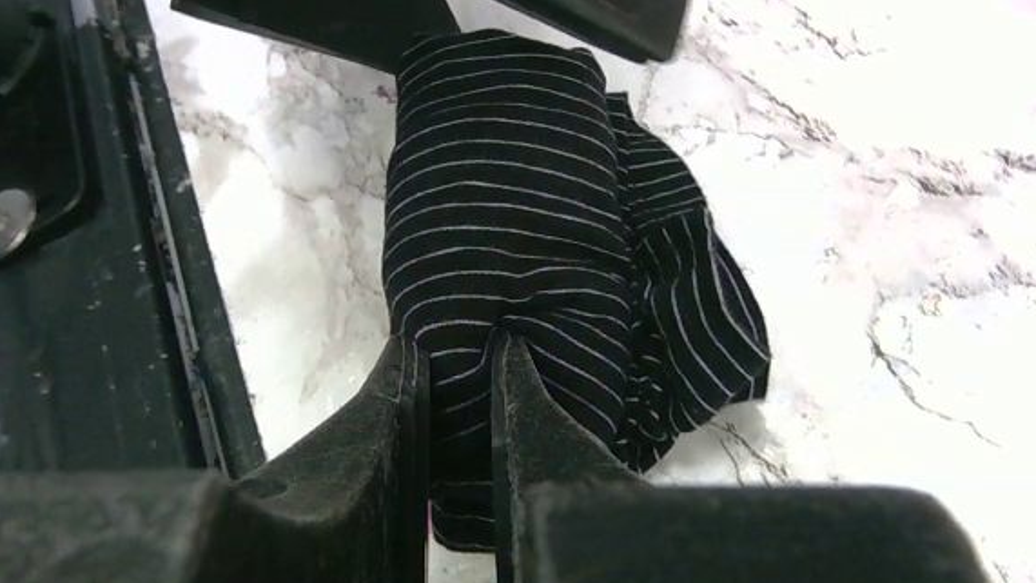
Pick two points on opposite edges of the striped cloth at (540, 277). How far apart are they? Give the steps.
Physical span: about 7.2 cm
Endpoints: (390, 308), (719, 241)
Span in the image = sqrt((719 - 390)^2 + (308 - 241)^2) = 336 px
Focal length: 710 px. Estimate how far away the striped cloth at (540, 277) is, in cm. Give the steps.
Depth = focal length * physical span / span in the image = 710 * 7.2 / 336 = 15.2 cm
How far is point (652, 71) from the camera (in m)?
0.210
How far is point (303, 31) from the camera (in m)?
0.182
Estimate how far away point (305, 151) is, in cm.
23.8
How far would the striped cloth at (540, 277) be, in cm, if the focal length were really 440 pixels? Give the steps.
Depth = focal length * physical span / span in the image = 440 * 7.2 / 336 = 9.4 cm
